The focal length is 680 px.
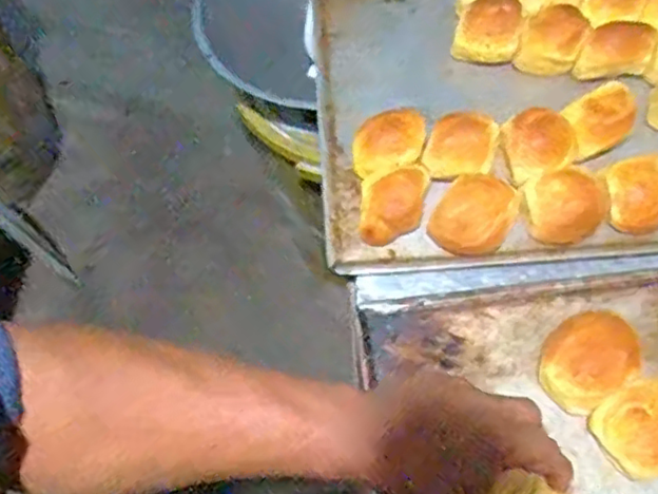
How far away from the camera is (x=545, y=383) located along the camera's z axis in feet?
1.677

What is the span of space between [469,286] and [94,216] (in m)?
1.219

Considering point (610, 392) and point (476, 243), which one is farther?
point (476, 243)

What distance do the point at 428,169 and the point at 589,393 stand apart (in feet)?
0.729

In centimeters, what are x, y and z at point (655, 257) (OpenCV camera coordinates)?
(27.1, 0.8, 56.7)

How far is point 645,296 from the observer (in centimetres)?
55.5

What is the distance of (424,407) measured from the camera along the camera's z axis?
42.8 cm

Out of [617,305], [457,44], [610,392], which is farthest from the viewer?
[457,44]

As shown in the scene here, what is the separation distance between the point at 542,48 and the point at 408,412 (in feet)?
1.247

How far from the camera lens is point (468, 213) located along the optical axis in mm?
558

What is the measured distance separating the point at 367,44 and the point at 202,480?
470 millimetres

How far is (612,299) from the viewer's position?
558 mm

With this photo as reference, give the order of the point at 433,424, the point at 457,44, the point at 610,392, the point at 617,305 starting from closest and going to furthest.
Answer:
the point at 433,424 < the point at 610,392 < the point at 617,305 < the point at 457,44

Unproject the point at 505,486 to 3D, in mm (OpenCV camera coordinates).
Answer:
(113, 153, 437)

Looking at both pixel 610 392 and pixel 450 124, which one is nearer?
pixel 610 392

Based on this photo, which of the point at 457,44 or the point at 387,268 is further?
the point at 457,44

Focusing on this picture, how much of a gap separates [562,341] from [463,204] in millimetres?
133

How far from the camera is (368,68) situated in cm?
68.0

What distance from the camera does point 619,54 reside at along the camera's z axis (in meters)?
0.623

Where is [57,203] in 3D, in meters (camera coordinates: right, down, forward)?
(-0.631, -0.102, 1.585)

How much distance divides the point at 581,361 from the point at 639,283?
4.04 inches

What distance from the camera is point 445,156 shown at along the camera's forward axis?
0.589m

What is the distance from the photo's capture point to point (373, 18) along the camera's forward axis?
69.9 centimetres
